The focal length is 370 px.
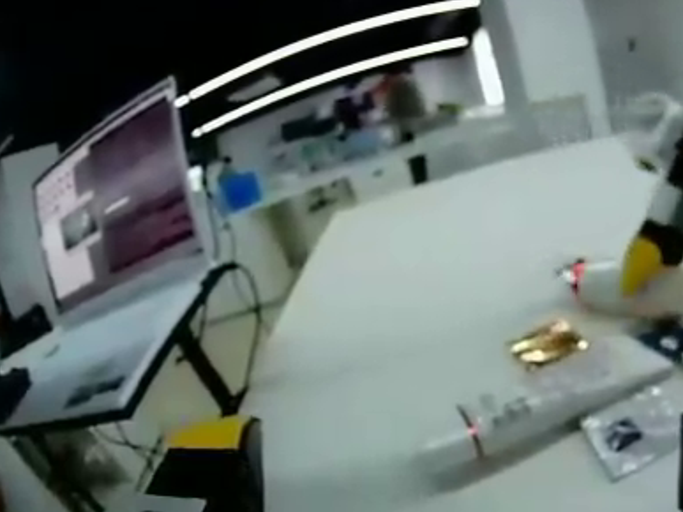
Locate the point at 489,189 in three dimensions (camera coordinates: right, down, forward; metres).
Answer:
(0.346, -0.160, 0.829)

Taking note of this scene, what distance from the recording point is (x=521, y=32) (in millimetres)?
2116

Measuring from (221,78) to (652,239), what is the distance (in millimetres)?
4976

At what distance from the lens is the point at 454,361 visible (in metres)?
0.320

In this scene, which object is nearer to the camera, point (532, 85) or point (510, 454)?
point (510, 454)

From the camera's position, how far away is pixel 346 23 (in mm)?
3903

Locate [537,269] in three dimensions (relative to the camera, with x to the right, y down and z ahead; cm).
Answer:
(23.2, 1.6, 40.3)

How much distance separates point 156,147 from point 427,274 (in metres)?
0.410

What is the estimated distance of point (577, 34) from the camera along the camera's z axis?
2.039 m

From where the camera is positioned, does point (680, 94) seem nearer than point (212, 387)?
No

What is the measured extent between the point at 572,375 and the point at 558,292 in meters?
0.158

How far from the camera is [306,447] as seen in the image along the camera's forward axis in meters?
0.290

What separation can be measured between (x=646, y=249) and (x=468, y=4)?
171.59 inches

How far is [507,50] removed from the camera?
7.597 ft

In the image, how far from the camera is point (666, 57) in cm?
173.9

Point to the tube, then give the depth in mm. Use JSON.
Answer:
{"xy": [537, 410], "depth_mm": 197}

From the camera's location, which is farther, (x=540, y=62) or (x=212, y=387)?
(x=540, y=62)

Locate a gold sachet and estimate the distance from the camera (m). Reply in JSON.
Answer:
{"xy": [546, 345], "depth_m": 0.279}

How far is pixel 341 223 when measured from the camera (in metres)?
1.030
